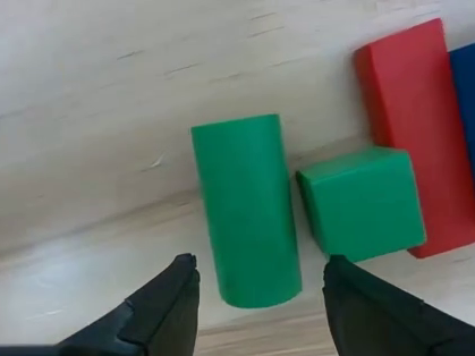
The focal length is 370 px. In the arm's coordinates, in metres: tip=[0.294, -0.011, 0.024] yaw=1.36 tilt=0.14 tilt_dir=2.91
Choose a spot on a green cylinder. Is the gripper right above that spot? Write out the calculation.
Green cylinder: at (246, 210)
Going straight down, the gripper lands at: (261, 262)
Gap right in the picture ≈ -0.005 m
Gap up in the picture ≈ 0.017 m
Picture right, in the arm's axes = (cos(yaw), sin(yaw)) = (cos(1.36), sin(1.36)) = (0.209, 0.978)
Picture up, in the arm's axes = (-sin(yaw), cos(yaw)) = (-0.978, 0.209)
Move = gap right × picture right + gap up × picture up = -0.005 × (0.209, 0.978) + 0.017 × (-0.978, 0.209) = (-0.018, -0.001) m
Target = tip + move = (0.294, -0.011) + (-0.018, -0.001) = (0.276, -0.012) m
Length of the move = √((-0.018)² + (-0.001)²) = 0.018 m
Lined up (within 0.02 m)? 0.018 < 0.02, so yes
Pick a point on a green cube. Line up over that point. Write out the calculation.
Green cube: at (361, 203)
Going straight down, the gripper lands at: (261, 262)
Gap right in the picture ≈ 0.030 m
Gap up in the picture ≈ 0.020 m
Picture right, in the arm's axes = (cos(yaw), sin(yaw)) = (cos(1.36), sin(1.36)) = (0.209, 0.978)
Picture up, in the arm's axes = (-sin(yaw), cos(yaw)) = (-0.978, 0.209)
Move = gap right × picture right + gap up × picture up = 0.030 × (0.209, 0.978) + 0.020 × (-0.978, 0.209) = (-0.013, 0.034) m
Target = tip + move = (0.294, -0.011) + (-0.013, 0.034) = (0.281, 0.023) m
Length of the move = √((-0.013)² + 0.034²) = 0.036 m
Lined up before moving (within 0.02 m)? 0.036 ≥ 0.02, so no
